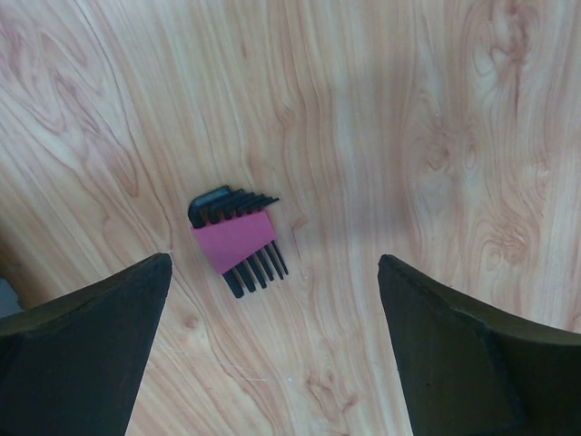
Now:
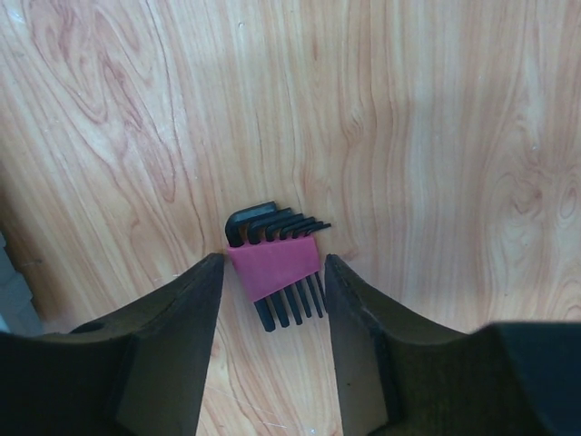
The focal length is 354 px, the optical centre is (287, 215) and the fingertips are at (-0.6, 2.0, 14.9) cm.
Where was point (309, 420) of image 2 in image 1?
[285, 370]
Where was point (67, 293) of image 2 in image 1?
[49, 290]
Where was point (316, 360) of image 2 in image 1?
[284, 316]
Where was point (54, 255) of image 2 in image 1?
[32, 258]
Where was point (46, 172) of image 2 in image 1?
[15, 183]
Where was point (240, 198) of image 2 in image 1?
[197, 185]
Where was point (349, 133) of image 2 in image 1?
[283, 119]
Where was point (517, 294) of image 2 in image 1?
[442, 237]
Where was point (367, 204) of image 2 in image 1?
[308, 178]
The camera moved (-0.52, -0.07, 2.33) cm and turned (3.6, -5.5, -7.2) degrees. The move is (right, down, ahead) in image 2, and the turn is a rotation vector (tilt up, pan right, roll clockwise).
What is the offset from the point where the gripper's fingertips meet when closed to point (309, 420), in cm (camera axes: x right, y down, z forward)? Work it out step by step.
In image 1: (285, 370)
Lens distortion: small
Without the rotation = (285, 370) rotated by (-3.6, 5.5, 7.2) degrees = (298, 398)
Shift in y = 398 - 420 = -22 px
Pixels from centre = 398 - 215 = 183 px
Depth = (focal length · move down - pixels from centre · move ahead) / shift = (354 · (-0.07) - 183 · 2.33) / (-22) = (-24.78 - 426.39) / (-22) = -451.17 / (-22) = 20.5 cm
Right of the camera = (x - centre x) · depth / focal length = (309 - 287) · 20.5 / 354 = 1.3 cm
Down from the camera = (y - centre y) · depth / focal length = (420 - 215) · 20.5 / 354 = 11.9 cm
From the fingertips = (right, down, depth) - fingertips = (1.3, 11.9, 20.5) - (-0.6, 2.0, 14.9) = (1.9, 9.9, 5.6) cm
If I closed now, would that point be between the fingertips? no
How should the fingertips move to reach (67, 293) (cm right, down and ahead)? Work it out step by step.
In image 1: (49, 290)
Lens distortion: small
Without the rotation = (49, 290) rotated by (-3.6, 5.5, 7.2) degrees = (85, 281)
Shift in x = 85 - 67 = 18 px
Pixels from centre = 85 - 287 = -202 px
Depth = (focal length · move right - pixels from centre · move ahead) / shift = (354 · (-0.52) - (-202) · 2.33) / 18 = (-184.08 - (-470.66)) / 18 = 286.58 / 18 = 15.9 cm
Right of the camera ≈ -10.0 cm
Down from the camera ≈ 3.6 cm
From the fingertips = (right, down, depth) - fingertips = (-10.0, 3.6, 15.9) - (-0.6, 2.0, 14.9) = (-9.4, 1.6, 1.0) cm
If I closed now, would that point be between the fingertips? no
